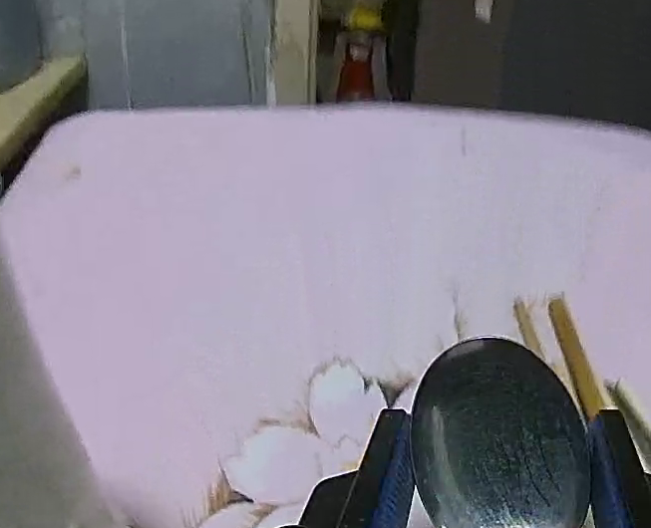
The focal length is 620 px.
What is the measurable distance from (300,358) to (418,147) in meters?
0.191

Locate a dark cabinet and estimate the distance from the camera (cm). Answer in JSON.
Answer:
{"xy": [572, 21], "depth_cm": 96.4}

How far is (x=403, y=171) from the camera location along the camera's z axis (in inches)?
13.82

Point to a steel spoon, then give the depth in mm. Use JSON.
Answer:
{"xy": [504, 469], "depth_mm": 104}

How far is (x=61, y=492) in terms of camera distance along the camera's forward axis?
0.100 meters

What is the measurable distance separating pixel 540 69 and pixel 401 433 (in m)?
1.044

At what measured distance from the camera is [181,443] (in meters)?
0.203

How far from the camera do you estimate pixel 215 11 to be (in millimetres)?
600

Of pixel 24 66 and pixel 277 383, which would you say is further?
pixel 24 66

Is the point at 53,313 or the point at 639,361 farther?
the point at 53,313

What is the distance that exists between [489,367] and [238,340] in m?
0.146

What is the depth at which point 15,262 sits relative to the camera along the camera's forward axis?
29.0 cm

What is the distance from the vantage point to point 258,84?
0.652m

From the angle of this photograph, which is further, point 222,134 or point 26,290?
point 222,134

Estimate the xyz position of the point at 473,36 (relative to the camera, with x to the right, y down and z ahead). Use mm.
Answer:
(268, -444, 1105)

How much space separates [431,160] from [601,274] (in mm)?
131

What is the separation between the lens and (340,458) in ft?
0.638

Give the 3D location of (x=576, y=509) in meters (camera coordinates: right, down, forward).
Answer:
(0.043, 0.045, 0.098)

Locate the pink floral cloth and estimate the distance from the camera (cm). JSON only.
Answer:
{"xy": [253, 238], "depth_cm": 30.0}

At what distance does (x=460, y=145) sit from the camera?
0.379m
